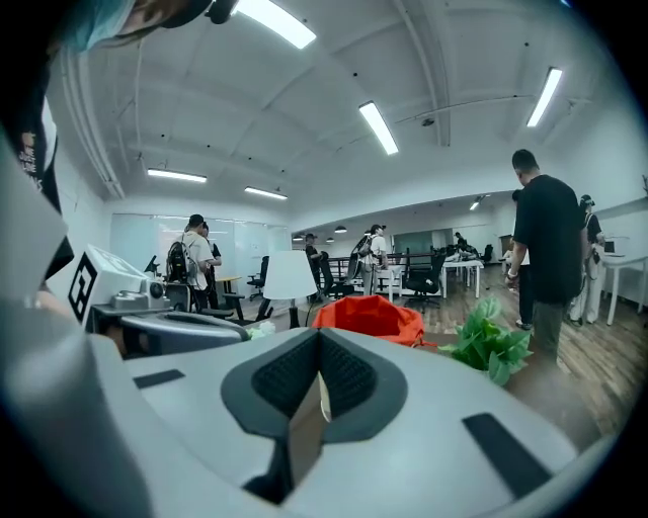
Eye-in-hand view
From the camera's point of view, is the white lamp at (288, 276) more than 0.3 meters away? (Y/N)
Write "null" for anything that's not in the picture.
Y
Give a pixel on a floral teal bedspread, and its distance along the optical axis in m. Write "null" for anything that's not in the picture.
null
